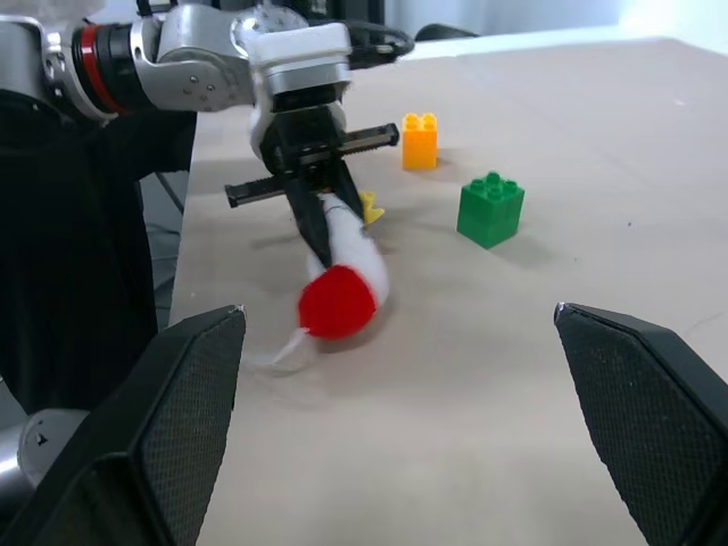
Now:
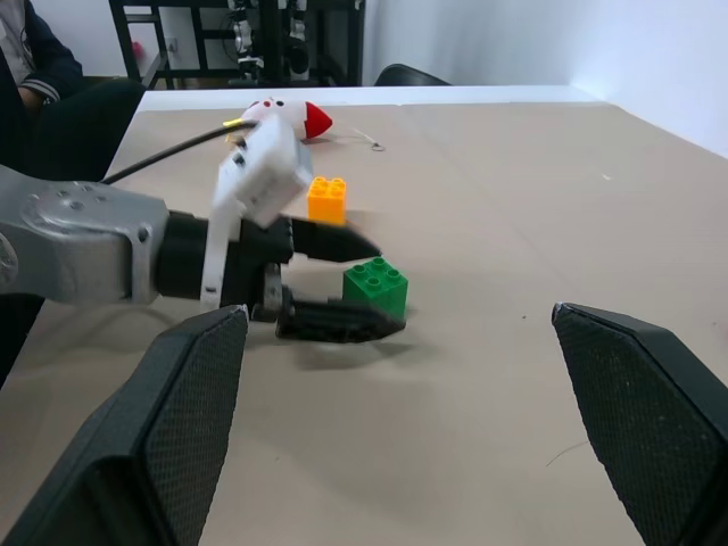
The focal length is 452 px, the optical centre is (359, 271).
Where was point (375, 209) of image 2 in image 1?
[460, 146]
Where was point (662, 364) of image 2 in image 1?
on the gripper
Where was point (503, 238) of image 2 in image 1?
[591, 161]
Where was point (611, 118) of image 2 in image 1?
[671, 51]
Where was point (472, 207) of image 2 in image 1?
[553, 138]
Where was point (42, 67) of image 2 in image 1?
hidden
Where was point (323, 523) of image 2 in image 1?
[497, 390]
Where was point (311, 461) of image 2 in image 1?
[469, 345]
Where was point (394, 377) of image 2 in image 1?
[523, 278]
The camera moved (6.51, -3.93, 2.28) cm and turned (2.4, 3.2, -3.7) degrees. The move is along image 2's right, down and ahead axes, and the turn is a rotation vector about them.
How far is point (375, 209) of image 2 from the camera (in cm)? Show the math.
In image 1: (460, 146)
Lens distortion: small
With the camera's turn undone = (460, 146) rotated by (-2.4, -3.2, 3.7) degrees = (440, 173)
Parallax in x = 440 − 375 = 65 px
Pixels from centre = 440 − 359 = 81 px
Depth = (focal length × move right − pixels from centre × move ahead) ÷ parallax = (452 × 6.51 − 81 × 2.28) ÷ 65 = (2942.52 − 184.68) ÷ 65 = 2757.84 ÷ 65 = 42.4 cm
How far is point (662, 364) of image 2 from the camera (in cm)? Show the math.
In image 1: it moves with the camera, so can't triangulate
Depth by eye ≈ 6.8 cm
